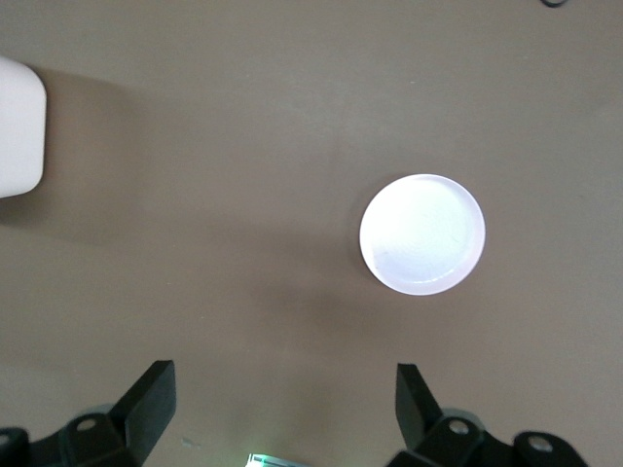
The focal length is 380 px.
[INFO] the point at (226, 326) observed depth (cm): 62.4
[INFO] true distance the point at (350, 218) to the point at (132, 322) (cm): 40.4
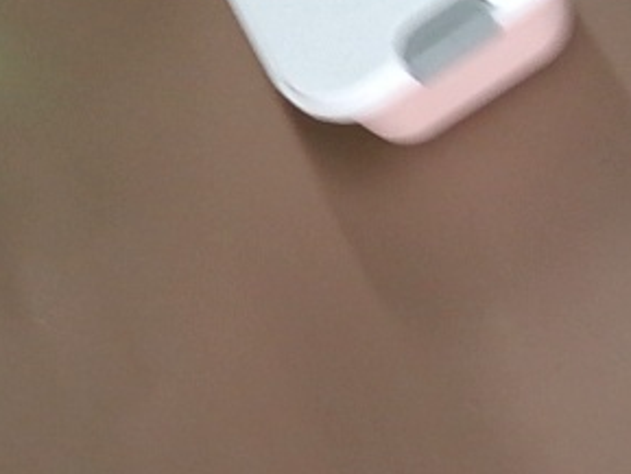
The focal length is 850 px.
[INFO] the point at (274, 258) observed depth (cm): 76.8
[INFO] true distance the point at (267, 55) to the point at (51, 376) (cm): 40.5
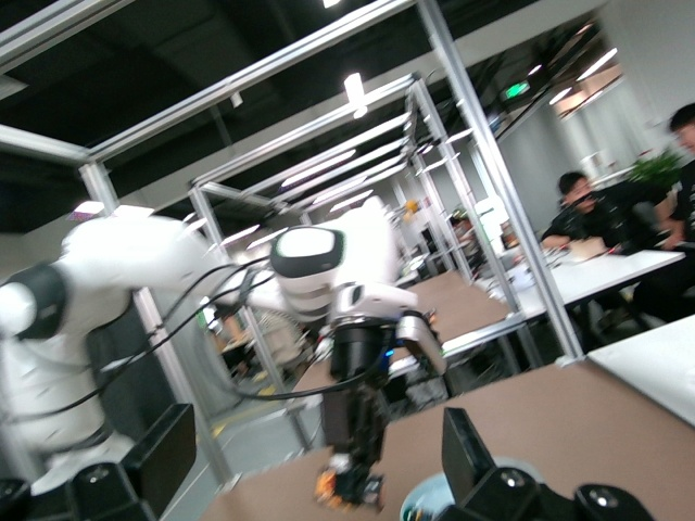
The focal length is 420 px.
[INFO] the point at (17, 30) observed depth (cm): 93.3
[INFO] true distance the point at (449, 467) to the point at (622, 198) (cm): 266.3
